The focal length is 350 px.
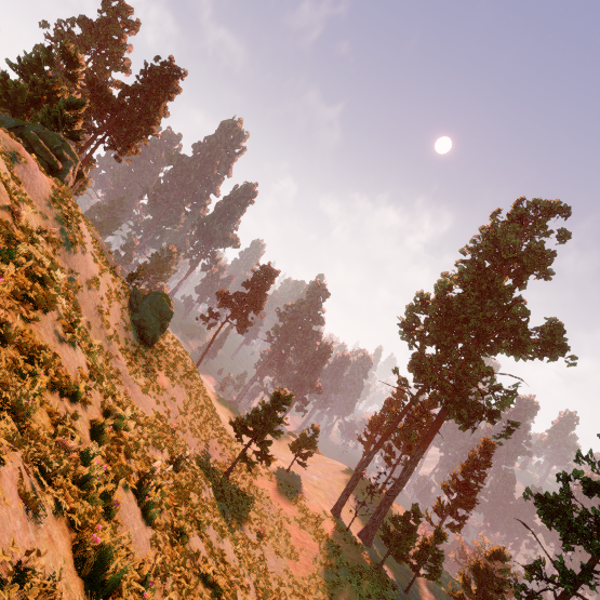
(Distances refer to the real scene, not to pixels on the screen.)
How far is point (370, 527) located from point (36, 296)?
38392 millimetres

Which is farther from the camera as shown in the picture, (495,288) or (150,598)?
(495,288)

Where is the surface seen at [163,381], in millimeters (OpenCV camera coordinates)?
(-9946, 5900, 24921)

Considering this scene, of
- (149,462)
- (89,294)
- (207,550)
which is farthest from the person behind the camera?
(89,294)

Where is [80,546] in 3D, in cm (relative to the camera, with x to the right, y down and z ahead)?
(-220, 247, 342)

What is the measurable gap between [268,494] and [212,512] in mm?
18382

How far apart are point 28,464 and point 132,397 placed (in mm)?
17411

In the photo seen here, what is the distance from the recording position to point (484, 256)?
37.9 meters

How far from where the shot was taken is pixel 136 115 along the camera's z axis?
4187cm

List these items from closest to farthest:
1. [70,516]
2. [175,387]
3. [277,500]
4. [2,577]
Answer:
[2,577] → [70,516] → [175,387] → [277,500]

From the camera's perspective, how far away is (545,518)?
813 inches

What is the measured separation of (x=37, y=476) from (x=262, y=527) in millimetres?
27548

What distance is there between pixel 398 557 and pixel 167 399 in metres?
23.8

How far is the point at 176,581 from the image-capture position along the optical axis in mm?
7417

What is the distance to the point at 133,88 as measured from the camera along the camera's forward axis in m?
43.9

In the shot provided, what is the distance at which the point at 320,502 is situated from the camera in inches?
1423

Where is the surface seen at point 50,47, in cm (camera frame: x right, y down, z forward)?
(-1924, -1946, 2587)

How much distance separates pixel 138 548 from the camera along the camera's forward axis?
6.30 metres

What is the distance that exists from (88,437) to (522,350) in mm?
36419

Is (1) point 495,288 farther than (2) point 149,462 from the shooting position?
Yes

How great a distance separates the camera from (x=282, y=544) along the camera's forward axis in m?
25.8

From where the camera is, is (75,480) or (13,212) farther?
(13,212)

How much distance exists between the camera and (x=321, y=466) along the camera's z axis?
179 ft
